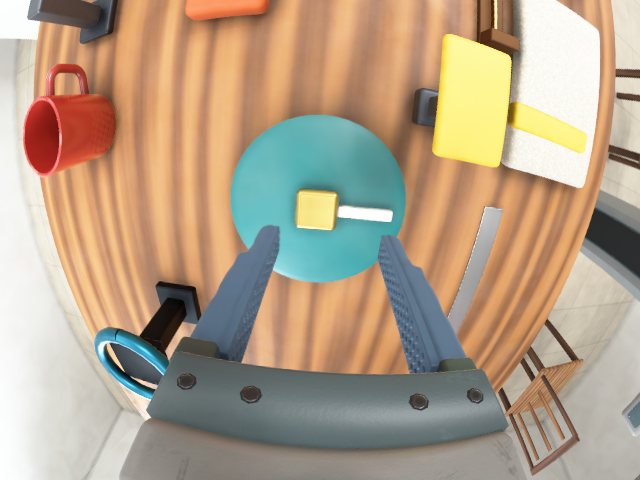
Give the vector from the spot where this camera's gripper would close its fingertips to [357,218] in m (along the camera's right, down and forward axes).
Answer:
(0.026, -0.020, 0.069)

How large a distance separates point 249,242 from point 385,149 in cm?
14.9

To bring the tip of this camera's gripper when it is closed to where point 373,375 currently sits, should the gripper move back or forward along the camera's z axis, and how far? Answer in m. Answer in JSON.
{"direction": "back", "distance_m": 0.109}

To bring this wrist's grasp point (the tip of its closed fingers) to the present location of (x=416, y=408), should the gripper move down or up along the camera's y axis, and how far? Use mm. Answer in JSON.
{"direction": "down", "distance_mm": 35}

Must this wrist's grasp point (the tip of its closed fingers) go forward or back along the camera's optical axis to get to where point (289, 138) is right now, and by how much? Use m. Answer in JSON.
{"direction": "forward", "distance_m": 0.047}

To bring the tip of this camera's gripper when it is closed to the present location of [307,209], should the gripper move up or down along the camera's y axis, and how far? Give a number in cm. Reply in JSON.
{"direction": "up", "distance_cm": 2.7}

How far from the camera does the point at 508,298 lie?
0.327m

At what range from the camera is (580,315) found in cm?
150.9

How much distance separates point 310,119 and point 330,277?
14.8 cm

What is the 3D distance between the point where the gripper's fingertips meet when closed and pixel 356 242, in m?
0.089

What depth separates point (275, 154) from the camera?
22.1 cm

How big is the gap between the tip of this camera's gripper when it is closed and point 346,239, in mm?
86

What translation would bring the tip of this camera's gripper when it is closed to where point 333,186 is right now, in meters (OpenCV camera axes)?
(0.005, -0.047, 0.063)

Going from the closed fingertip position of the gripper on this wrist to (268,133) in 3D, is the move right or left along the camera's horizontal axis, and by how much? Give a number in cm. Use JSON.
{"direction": "left", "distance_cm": 4.9}

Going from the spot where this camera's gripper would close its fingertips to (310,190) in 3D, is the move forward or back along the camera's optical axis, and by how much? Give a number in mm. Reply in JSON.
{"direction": "forward", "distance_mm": 58}

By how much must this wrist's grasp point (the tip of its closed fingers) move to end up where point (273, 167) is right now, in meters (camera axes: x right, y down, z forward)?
(-0.045, -0.063, 0.058)

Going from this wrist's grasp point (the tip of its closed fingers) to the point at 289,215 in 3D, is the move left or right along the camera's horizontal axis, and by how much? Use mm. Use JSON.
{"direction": "left", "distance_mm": 33}

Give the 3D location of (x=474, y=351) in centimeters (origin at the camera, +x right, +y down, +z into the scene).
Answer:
(24.8, 17.9, 37.2)

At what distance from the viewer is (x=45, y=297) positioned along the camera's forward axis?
145.4 centimetres

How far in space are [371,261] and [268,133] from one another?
150 millimetres
